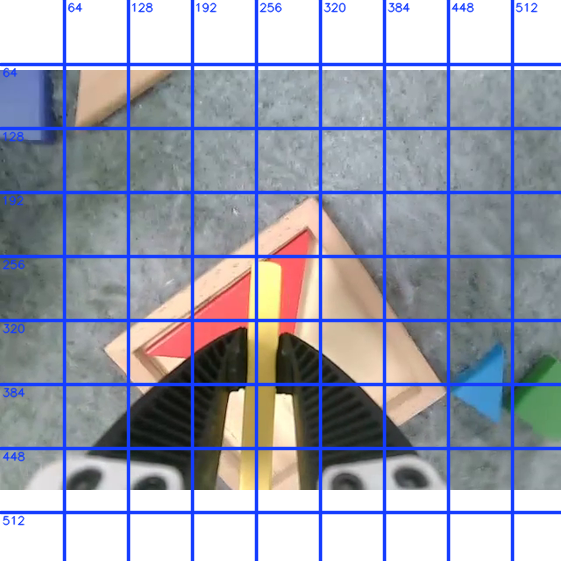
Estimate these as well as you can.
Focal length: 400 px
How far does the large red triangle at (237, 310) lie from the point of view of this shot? approximately 19.5 cm
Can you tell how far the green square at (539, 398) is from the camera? approximately 20.9 cm
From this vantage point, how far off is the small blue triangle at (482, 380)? approximately 20.8 cm
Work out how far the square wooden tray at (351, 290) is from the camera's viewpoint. approximately 19.8 cm
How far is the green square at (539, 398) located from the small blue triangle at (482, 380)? approximately 3.3 cm
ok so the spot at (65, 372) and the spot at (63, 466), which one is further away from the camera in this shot the spot at (65, 372)
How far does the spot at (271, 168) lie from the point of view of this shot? approximately 18.7 cm
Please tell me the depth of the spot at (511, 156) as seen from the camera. approximately 19.0 cm
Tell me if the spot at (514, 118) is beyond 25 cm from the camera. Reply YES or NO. NO
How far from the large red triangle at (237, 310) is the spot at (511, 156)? approximately 15.1 cm
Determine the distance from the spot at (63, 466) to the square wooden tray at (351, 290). approximately 15.0 cm
